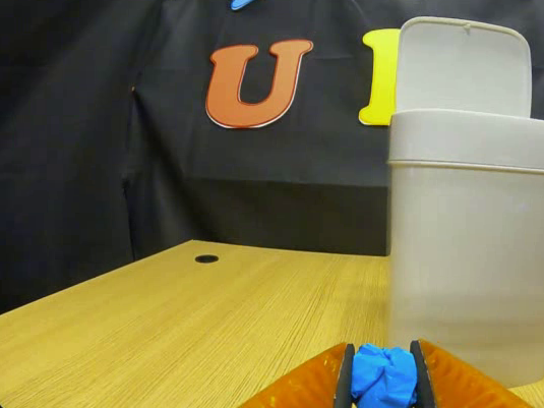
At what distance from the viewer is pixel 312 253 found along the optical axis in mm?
705

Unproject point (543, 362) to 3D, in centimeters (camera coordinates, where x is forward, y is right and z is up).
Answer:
(18.2, 22.8, -17.0)

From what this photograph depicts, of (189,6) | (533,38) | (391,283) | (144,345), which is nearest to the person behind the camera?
(391,283)

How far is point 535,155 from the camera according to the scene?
0.516ft

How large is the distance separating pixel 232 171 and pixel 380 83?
0.423m

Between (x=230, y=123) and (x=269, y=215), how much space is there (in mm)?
282

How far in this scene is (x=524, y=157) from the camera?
160 mm

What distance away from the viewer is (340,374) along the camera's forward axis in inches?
4.28

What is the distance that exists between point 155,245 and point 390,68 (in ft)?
2.658

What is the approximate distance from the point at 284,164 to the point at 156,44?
58.8cm

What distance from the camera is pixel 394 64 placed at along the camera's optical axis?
660 mm

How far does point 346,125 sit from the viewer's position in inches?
27.82

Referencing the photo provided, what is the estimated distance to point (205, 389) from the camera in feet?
0.845

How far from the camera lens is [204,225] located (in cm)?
84.5

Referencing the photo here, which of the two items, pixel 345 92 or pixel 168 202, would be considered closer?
pixel 345 92

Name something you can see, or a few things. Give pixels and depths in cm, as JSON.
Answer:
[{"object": "crumpled paper", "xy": [383, 383], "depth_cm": 10.4}, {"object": "table", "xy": [165, 327], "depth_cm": 37.7}, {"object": "bin", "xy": [495, 245], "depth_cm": 18.0}]

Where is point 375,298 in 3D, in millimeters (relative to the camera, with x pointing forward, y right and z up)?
(451, 149, -163)

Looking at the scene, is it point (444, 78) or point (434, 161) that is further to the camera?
point (444, 78)
